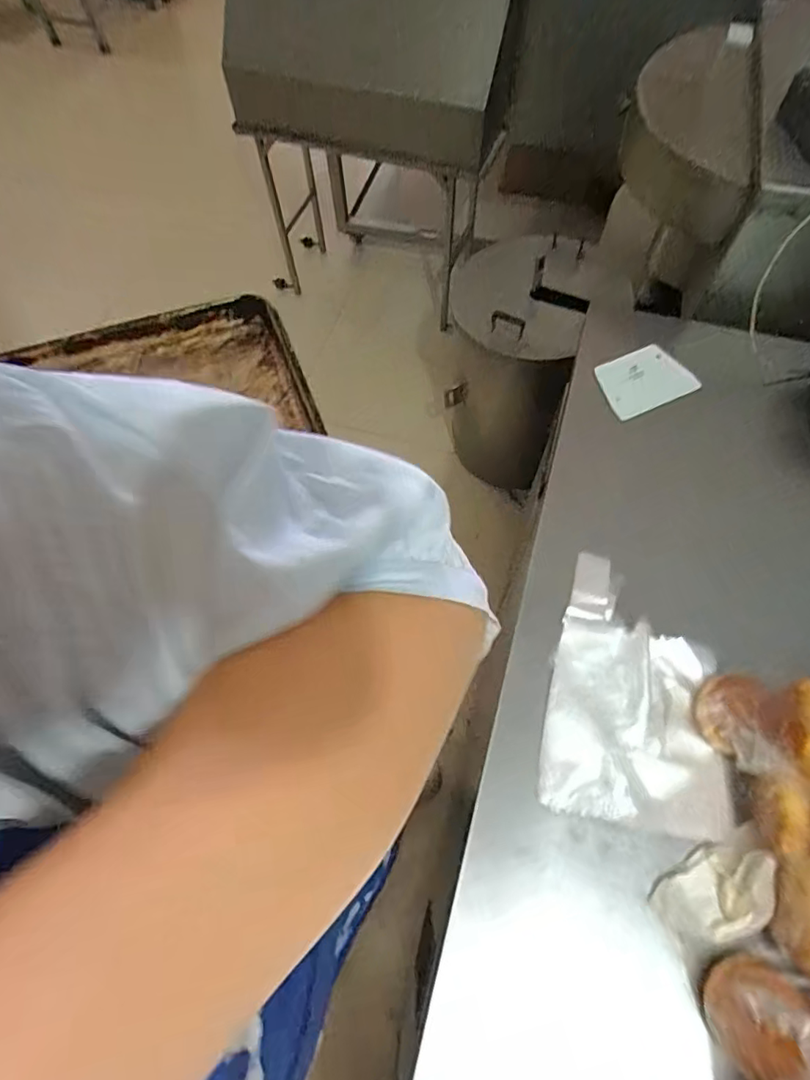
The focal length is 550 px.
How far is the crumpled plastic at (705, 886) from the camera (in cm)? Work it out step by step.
Endpoints: (650, 892), (775, 892)
Actual span ≈ 11.1 cm
Span in the image = 775 - 650 = 125 px
Distance from the camera = focal length · actual span / span in the image = 550 · 11.1 / 125 = 48.8 cm
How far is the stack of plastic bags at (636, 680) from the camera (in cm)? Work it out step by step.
Endpoints: (608, 559), (608, 821)
Actual span ≈ 27.2 cm
Span in the image = 821 - 559 = 262 px
Distance from the camera = focal length · actual span / span in the image = 550 · 27.2 / 262 = 57.1 cm
